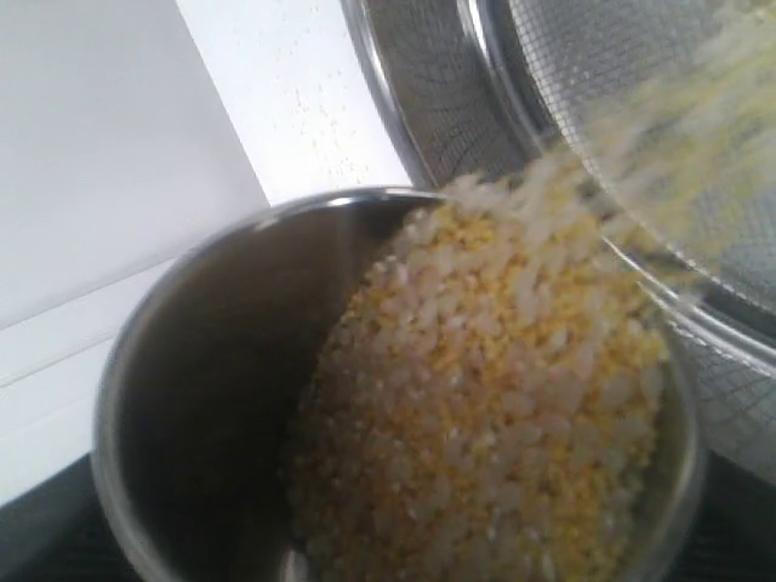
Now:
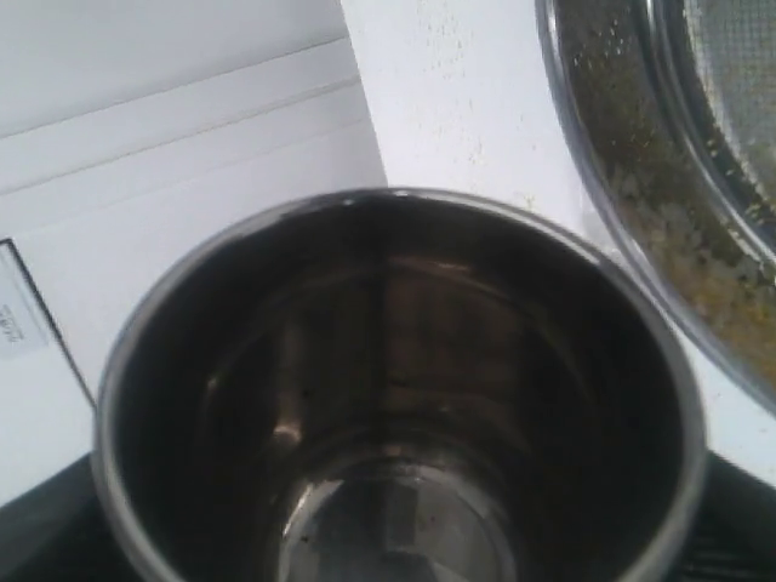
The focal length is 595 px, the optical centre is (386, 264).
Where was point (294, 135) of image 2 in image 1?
hidden
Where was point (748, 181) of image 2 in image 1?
[655, 245]
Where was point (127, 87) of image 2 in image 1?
[71, 289]
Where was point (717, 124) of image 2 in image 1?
[604, 191]
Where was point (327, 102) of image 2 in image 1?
hidden
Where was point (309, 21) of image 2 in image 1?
[253, 201]
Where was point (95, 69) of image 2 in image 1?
[36, 276]
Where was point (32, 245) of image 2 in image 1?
out of view
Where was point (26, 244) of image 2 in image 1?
out of view
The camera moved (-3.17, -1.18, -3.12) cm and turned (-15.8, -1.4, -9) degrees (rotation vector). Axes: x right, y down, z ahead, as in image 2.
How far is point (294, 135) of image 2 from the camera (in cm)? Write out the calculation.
In image 1: hidden, so can't triangulate
Depth by eye: about 90.1 cm
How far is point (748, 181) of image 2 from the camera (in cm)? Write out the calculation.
In image 1: (655, 245)
Lens distortion: small
Without the rotation = (655, 245) rotated by (15.8, 1.4, 9) degrees = (696, 121)
Disparity in y = 121 - 181 = -60 px
Pixels from centre = 121 - 264 = -143 px
Depth = (focal length * move down - pixels from centre * move ahead) / disparity = (595 * (-1.18) - (-143) * (-3.12)) / (-60) = (-702.1 - 446.16) / (-60) = -1148.26 / (-60) = 19.1 cm
